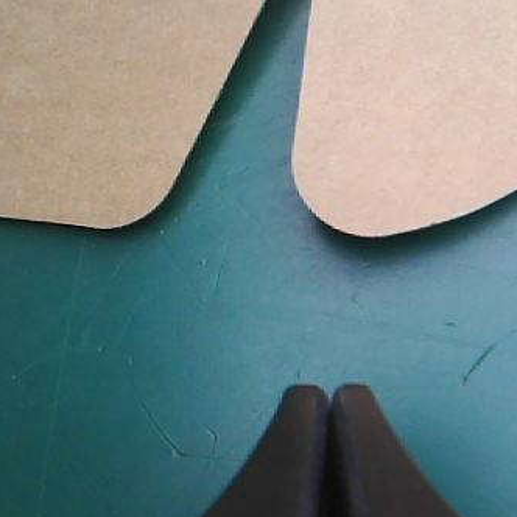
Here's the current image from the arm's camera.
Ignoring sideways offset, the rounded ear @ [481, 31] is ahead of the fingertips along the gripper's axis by 11.0 cm.
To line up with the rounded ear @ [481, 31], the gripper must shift right.
